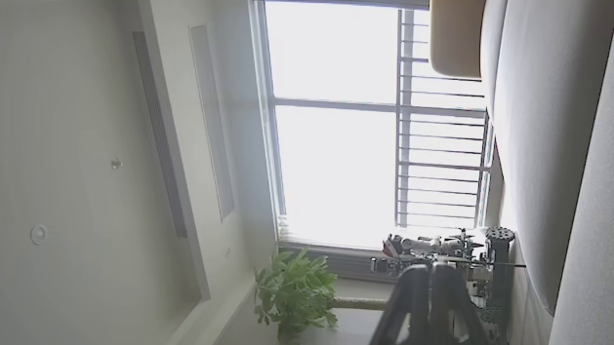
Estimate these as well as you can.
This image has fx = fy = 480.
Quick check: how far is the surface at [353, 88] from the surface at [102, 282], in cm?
245
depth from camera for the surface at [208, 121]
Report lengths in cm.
393
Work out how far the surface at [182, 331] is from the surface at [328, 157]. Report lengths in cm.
196
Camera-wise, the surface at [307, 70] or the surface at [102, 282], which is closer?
surface at [102, 282]
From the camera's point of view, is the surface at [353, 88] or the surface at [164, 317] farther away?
surface at [353, 88]
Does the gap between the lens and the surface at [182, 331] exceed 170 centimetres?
Yes.
